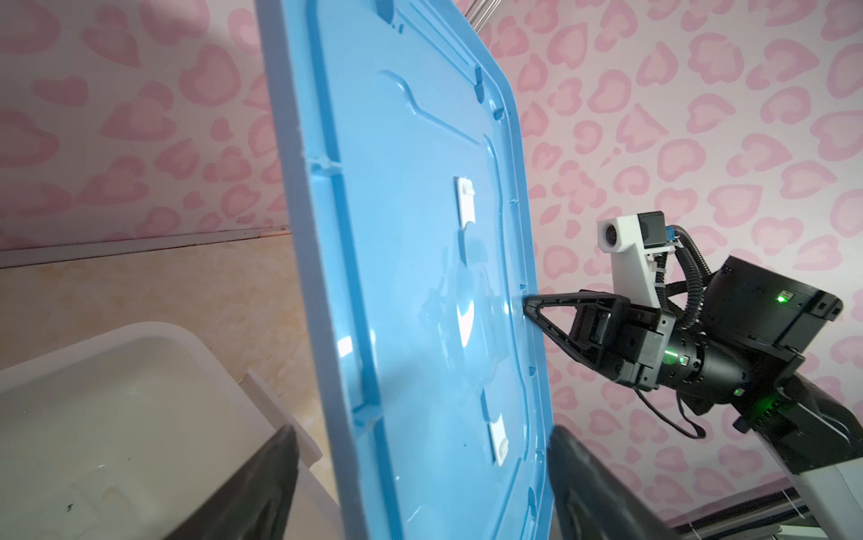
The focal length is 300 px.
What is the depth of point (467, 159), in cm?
19.6
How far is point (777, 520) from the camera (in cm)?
55.1
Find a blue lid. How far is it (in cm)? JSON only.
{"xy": [393, 104], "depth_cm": 12.9}
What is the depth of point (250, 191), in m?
0.553
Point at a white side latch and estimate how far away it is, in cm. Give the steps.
Location: (463, 184)
Opposite edges: (465, 178), (467, 222)
Size in the image = √((467 - 465)² + (222 - 178)²) = 44 px
Physical size ≈ 2.6 cm
Distance = focal length × physical size / size in the image = 300 × 2.6 / 44 = 17.7 cm
